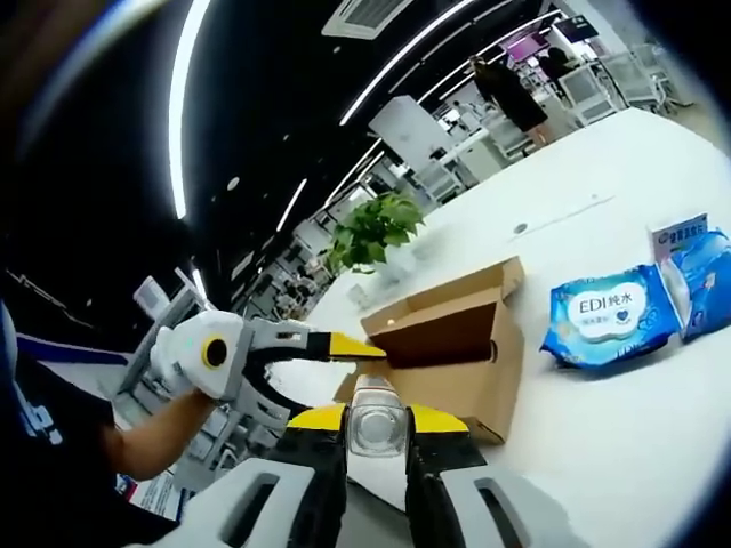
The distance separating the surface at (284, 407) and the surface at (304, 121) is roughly 13.6 feet.
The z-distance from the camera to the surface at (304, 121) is 9.9 feet.
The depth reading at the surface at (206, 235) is 10.6 feet.
